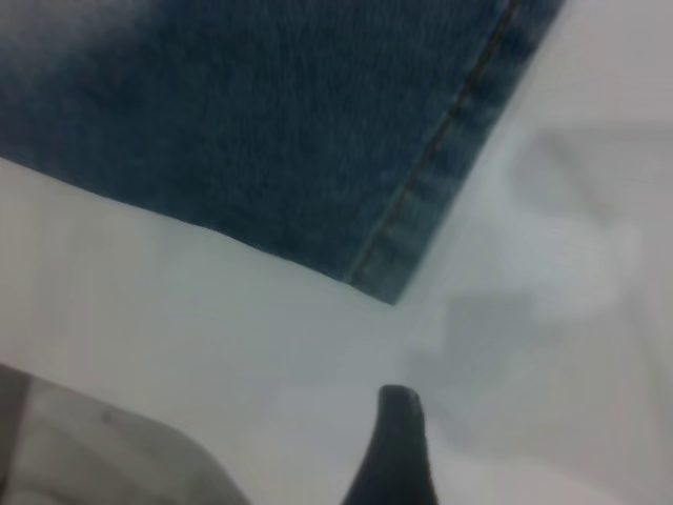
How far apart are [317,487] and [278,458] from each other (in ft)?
0.062

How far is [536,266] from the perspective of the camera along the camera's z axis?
0.775 ft

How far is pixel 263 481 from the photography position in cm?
25.5

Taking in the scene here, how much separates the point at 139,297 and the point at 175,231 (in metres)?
0.030

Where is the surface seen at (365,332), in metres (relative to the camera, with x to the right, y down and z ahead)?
(0.013, 0.029, 0.247)

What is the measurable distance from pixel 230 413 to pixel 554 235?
0.466 ft

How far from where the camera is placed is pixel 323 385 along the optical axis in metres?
0.251

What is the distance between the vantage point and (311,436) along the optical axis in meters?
0.253

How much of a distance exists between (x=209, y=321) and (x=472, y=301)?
0.329ft

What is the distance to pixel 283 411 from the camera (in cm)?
25.4

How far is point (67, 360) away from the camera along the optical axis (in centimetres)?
26.1

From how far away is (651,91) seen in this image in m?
0.221

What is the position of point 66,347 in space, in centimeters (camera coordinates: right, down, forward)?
(-10.7, 3.6, 26.0)

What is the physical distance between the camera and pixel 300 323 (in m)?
0.247

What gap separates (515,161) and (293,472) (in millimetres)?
146

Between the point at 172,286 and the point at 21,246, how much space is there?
6.8 centimetres

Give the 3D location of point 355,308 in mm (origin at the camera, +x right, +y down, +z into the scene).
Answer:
(9, 19, 245)

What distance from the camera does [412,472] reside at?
9.2cm
